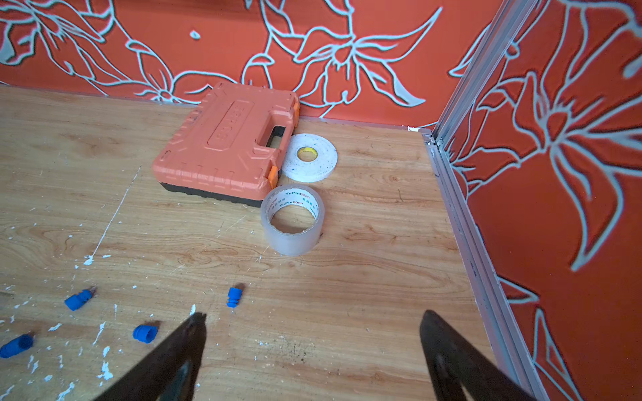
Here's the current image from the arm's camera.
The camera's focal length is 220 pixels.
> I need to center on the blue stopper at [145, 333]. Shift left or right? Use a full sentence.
To reach the blue stopper at [145, 333], the hand has to go left.
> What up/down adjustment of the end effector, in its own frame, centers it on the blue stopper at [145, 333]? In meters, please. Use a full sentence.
In the gripper's own frame, the vertical correction needed to align with the blue stopper at [145, 333] is 0.159 meters down.
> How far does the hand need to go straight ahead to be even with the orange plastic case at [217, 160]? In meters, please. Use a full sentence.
The along-axis distance from the fingertips to the orange plastic case at [217, 160] works out to 0.291 meters.
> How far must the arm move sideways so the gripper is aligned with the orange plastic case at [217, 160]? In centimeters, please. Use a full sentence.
The lateral shift required before the jaws line up with the orange plastic case at [217, 160] is 16.2 centimeters to the left.
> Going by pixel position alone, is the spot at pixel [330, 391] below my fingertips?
Yes.
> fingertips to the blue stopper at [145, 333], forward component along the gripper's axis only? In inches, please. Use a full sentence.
The axial distance from the jaws to the blue stopper at [145, 333] is 4.0 inches.
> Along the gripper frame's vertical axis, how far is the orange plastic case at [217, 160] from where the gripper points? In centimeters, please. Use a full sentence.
The up/down offset of the orange plastic case at [217, 160] from the tool axis, in the gripper's frame, is 3.0 centimeters down.
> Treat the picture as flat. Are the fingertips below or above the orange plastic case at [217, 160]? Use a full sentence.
In the picture, the fingertips are below the orange plastic case at [217, 160].
